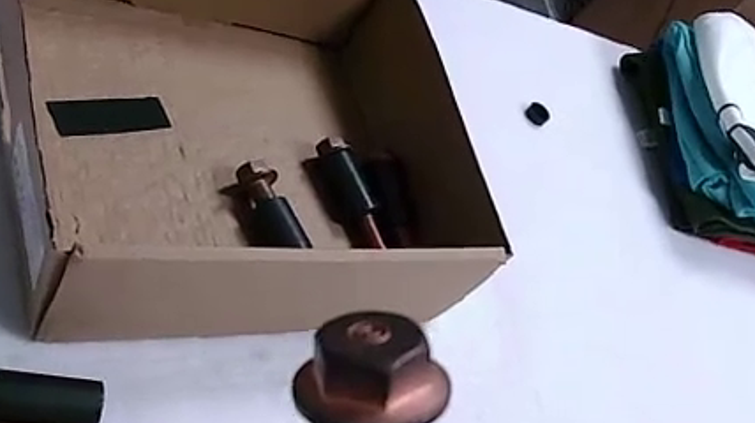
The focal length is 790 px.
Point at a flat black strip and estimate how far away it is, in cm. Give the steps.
Pixel: (108, 117)
Edges: (53, 120), (165, 112)
Size in pixels = √((165 − 53)² + (120 − 112)²) = 112 px
True size ≈ 4.9 cm
Distance = focal length × true size / size in pixels = 790 × 4.9 / 112 = 34.6 cm
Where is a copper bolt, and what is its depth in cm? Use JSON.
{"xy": [367, 386], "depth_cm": 10.7}
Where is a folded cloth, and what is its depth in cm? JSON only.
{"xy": [743, 117], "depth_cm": 56.4}
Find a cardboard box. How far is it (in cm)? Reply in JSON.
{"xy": [267, 289], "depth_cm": 30.7}
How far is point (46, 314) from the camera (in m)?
0.272
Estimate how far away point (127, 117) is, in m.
0.353
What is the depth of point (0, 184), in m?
0.309
